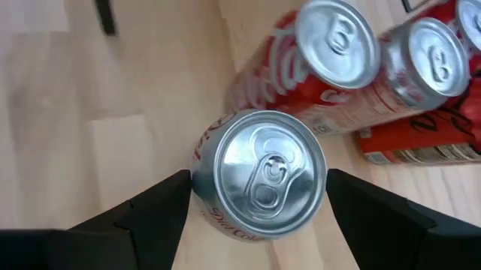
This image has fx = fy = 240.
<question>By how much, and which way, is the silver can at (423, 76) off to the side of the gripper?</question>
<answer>Right by 10.6 centimeters.</answer>
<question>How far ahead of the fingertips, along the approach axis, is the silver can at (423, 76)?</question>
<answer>6.0 centimeters.</answer>
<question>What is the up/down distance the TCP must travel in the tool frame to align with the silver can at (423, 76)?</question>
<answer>Up by 3.8 centimeters.</answer>
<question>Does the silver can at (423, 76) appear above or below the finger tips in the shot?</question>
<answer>Above.</answer>
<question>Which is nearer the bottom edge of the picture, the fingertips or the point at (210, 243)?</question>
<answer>The point at (210, 243).</answer>
